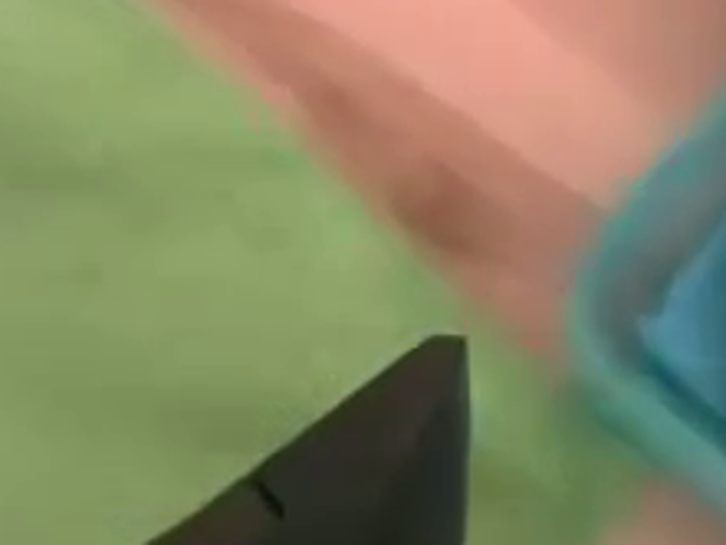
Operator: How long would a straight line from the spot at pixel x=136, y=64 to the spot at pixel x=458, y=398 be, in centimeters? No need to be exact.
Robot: 19 centimeters.
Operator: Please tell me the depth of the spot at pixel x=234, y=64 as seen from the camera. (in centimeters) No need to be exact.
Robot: 26 centimeters.
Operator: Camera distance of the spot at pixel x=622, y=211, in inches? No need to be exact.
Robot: 10 inches.
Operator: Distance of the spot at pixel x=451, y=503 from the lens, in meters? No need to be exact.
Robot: 0.10 meters.
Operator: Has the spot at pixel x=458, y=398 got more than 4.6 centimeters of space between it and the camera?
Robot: Yes.
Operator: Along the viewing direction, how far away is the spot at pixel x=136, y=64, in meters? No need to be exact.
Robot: 0.27 meters.
